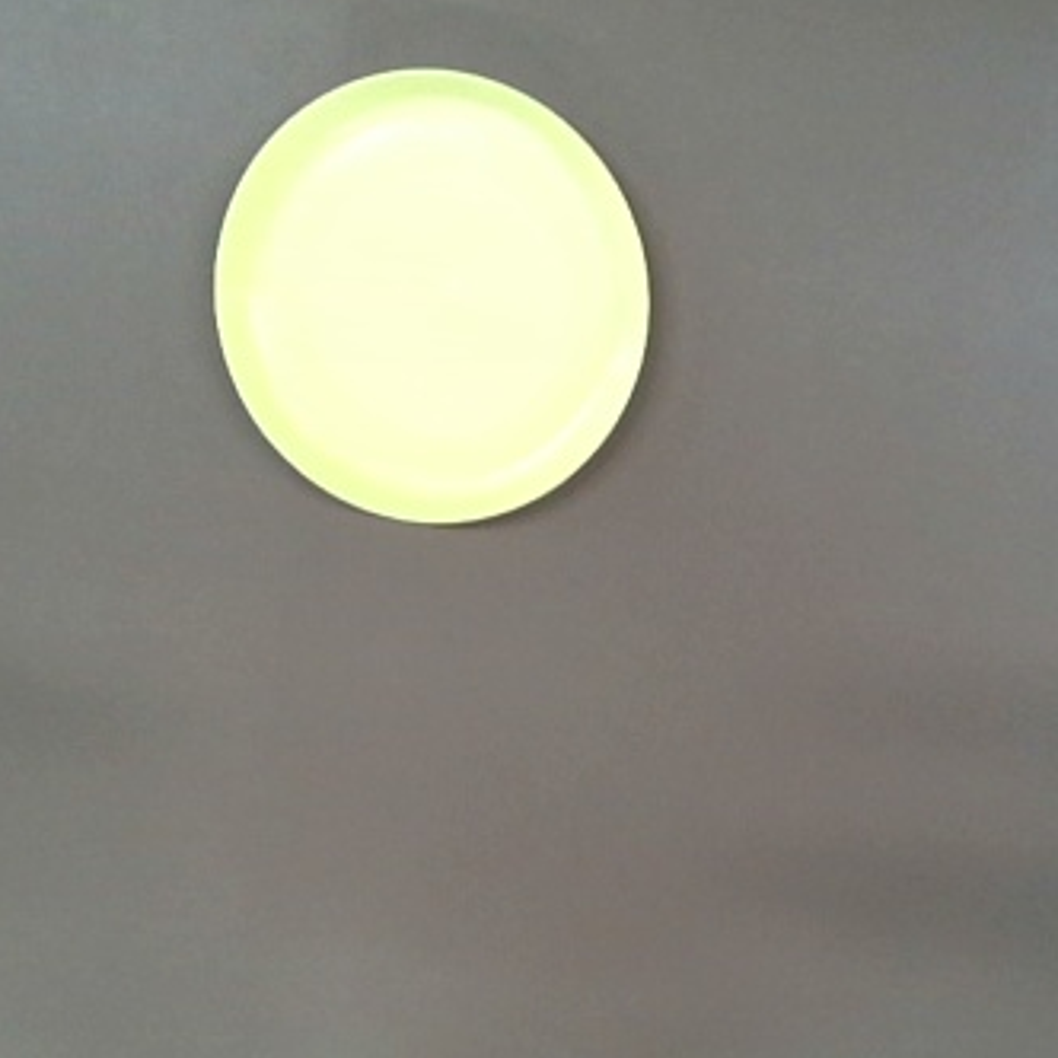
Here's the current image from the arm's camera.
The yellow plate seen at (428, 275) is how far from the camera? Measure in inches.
21.0 inches
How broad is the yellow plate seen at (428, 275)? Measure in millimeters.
186 millimeters
